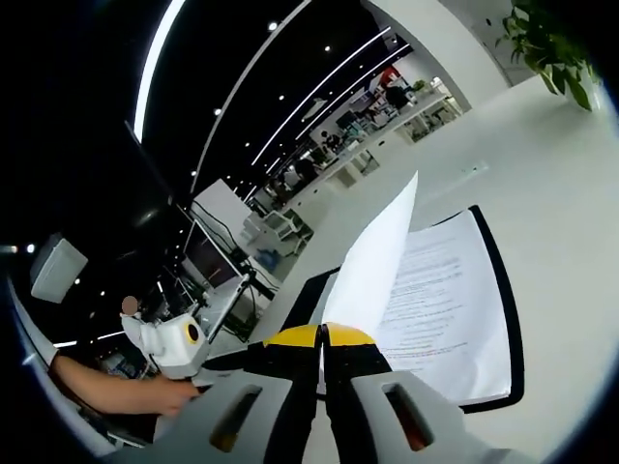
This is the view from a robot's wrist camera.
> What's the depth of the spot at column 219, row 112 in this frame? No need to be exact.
2447 mm
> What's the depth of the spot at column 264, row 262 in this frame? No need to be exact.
3920 mm
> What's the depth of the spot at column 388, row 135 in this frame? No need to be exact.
2047 mm
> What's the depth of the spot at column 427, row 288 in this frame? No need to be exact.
247 mm
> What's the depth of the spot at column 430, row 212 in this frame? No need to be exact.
391 mm
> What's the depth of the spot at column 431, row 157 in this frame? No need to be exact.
600 mm
